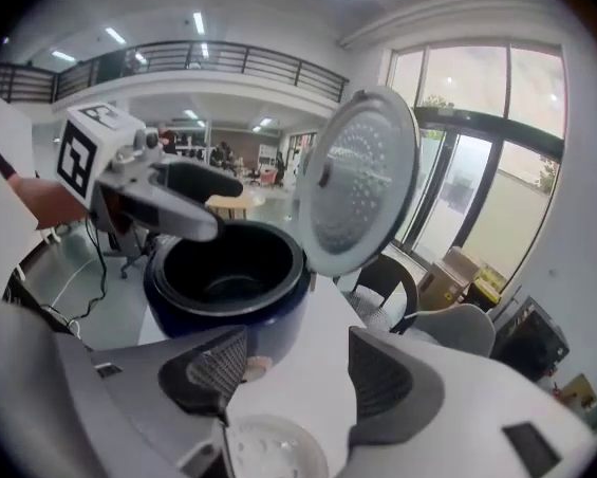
In this image, which is closer: pixel (431, 313) or pixel (219, 188)? Answer in JSON.
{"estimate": "pixel (219, 188)"}
In this image, which is closer: pixel (166, 178) or pixel (426, 235)? Answer in JSON.
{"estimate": "pixel (166, 178)"}
In this image, which is closer: pixel (178, 232) or pixel (430, 154)? Answer in JSON.
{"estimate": "pixel (178, 232)"}
Please report the distance between the lens and pixel (420, 283). (in meters) Answer in JSON.
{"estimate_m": 2.028}
how far apart pixel (166, 178) and pixel (431, 313)
(in meters) Answer in JSON.
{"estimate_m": 1.152}
I'm wondering how far pixel (178, 232) is from pixel (219, 188). (in meters) Answer in JSON.
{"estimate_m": 0.107}
